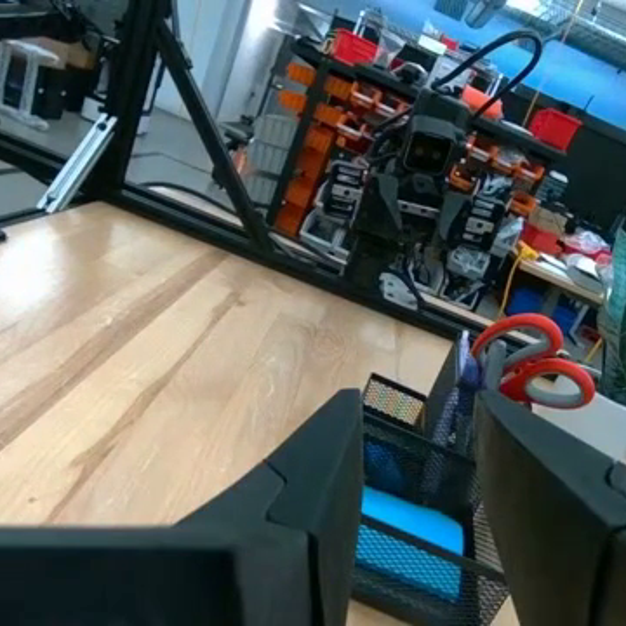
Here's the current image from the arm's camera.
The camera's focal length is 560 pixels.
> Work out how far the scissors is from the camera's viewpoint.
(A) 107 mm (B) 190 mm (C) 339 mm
C
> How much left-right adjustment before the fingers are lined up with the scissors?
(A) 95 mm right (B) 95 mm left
A
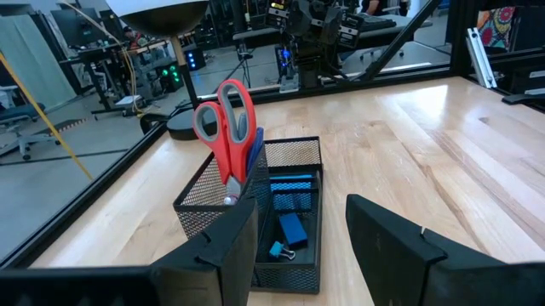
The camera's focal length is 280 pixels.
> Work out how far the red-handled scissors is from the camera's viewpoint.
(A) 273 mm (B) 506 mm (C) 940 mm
A
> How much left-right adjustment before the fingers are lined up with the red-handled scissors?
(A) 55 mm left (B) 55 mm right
A
